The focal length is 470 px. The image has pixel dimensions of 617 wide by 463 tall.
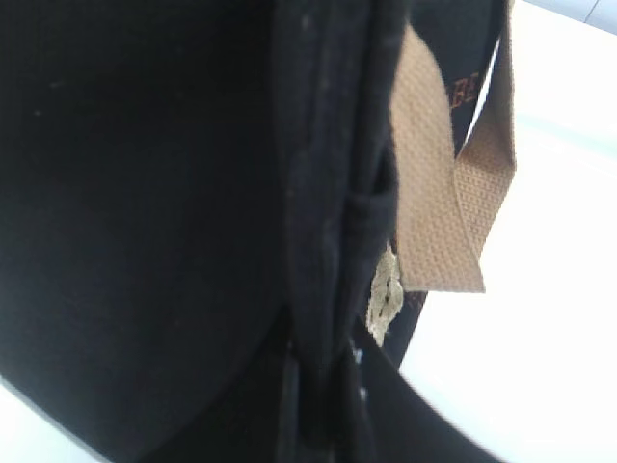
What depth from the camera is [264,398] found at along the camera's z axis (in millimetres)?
78

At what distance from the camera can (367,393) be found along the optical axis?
7.9cm

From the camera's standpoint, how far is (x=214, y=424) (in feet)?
0.231

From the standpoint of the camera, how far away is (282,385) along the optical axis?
8.2 centimetres

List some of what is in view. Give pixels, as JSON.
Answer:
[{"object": "tan handle", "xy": [439, 193]}]

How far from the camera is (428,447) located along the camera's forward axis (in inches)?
2.53

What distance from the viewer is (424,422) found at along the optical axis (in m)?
0.071

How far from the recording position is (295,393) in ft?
0.267

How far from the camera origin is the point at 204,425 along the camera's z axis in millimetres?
70
